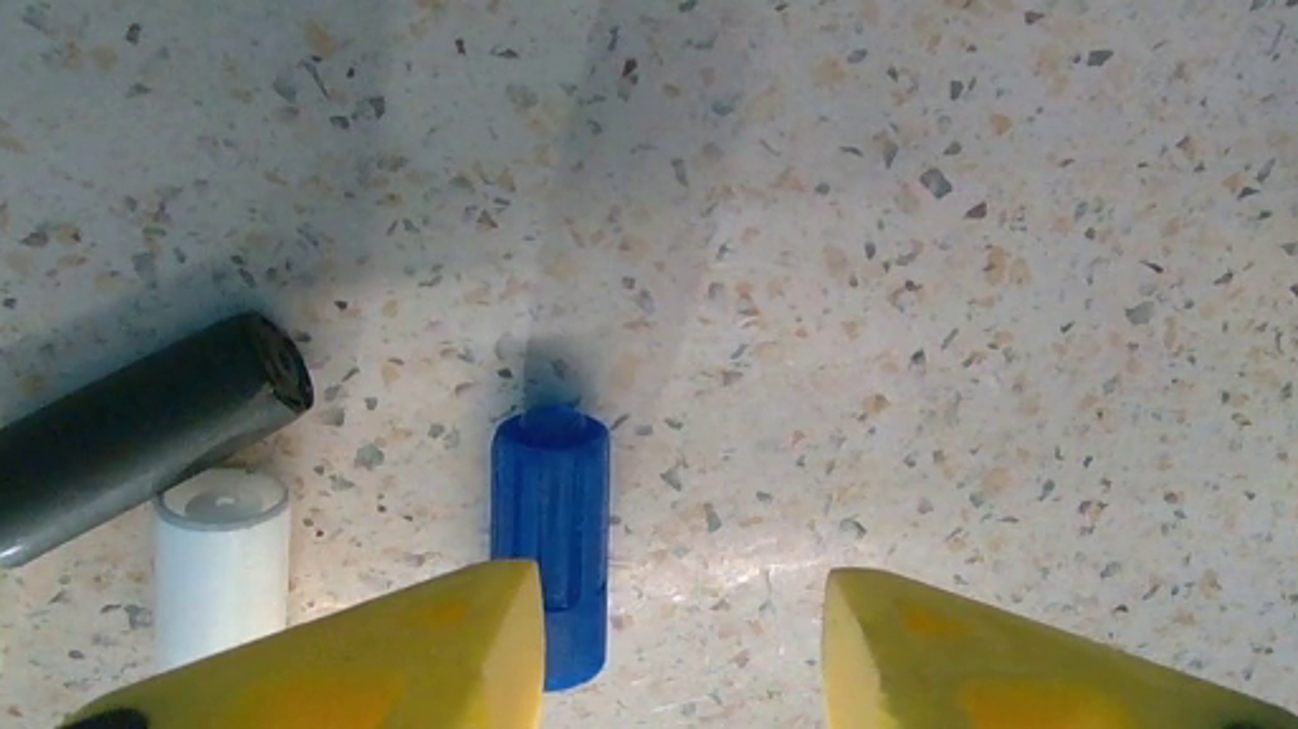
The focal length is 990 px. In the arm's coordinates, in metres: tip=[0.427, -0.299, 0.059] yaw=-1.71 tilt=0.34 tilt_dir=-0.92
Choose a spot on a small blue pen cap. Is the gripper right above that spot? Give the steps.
Small blue pen cap: pixel (552, 449)
Going straight down, the gripper lands at: (619, 467)
Error right in the image ≈ -0.009 m
Error up in the image ≈ 0.004 m
Image right, in the arm's axes = (cos(yaw), sin(yaw)) = (cos(-1.71), sin(-1.71)) = (-0.139, -0.990)
Image up, in the arm's axes = (-sin(yaw), cos(yaw)) = (0.990, -0.139)
Move = error right × image right + error up × image up = -0.009 × (-0.139, -0.990) + 0.004 × (0.990, -0.139) = (0.005, 0.008) m
Goal = tip + move = (0.427, -0.299) + (0.005, 0.008) = (0.432, -0.291) m
Length of the move = √(0.005² + 0.008²) = 0.009 m
Lined up (within 0.02 m)? 0.009 < 0.02, so yes
